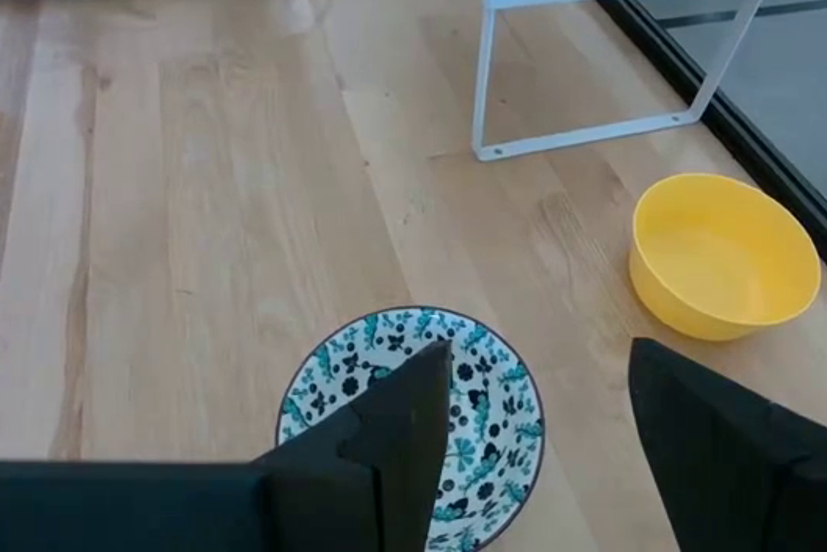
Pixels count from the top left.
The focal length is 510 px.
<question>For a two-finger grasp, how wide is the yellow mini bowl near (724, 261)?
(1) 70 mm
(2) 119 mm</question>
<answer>(2) 119 mm</answer>
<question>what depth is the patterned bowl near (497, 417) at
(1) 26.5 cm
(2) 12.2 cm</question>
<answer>(1) 26.5 cm</answer>
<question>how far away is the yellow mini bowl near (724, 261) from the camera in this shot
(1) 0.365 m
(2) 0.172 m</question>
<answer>(1) 0.365 m</answer>
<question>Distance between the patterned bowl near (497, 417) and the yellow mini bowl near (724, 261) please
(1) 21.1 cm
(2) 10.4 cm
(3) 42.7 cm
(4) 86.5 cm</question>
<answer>(1) 21.1 cm</answer>
